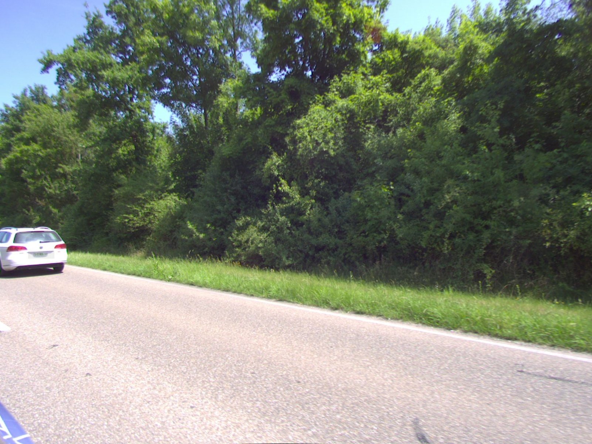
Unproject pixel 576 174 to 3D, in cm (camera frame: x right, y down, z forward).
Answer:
(712, -118, 962)

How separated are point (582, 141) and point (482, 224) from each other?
12.7ft

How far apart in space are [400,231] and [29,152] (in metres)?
35.5

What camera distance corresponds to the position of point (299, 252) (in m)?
11.9

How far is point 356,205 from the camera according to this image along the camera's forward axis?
1220 centimetres

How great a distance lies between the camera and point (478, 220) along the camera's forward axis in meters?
9.07

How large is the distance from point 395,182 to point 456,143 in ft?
7.82

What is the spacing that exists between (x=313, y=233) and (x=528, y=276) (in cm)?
602

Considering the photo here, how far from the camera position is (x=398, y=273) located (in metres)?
10.3

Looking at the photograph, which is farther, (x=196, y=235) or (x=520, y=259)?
(x=196, y=235)

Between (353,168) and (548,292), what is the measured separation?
7273 millimetres

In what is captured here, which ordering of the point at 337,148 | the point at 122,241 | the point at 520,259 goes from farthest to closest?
the point at 122,241 > the point at 337,148 > the point at 520,259

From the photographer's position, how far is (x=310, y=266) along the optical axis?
11.9m

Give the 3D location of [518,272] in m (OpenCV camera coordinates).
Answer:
(5.22, 1.16, 8.87)

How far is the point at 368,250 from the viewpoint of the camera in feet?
37.2

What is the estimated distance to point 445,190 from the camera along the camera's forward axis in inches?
403

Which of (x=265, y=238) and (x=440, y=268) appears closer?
(x=440, y=268)

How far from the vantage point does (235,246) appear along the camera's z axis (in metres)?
13.8

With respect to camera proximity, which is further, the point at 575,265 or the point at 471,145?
the point at 471,145

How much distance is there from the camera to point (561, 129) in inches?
393

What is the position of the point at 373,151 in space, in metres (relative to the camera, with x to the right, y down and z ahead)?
(2.78, -2.47, 13.35)

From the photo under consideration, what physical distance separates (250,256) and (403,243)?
207 inches

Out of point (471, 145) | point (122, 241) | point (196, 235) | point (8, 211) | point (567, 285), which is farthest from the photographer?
point (8, 211)
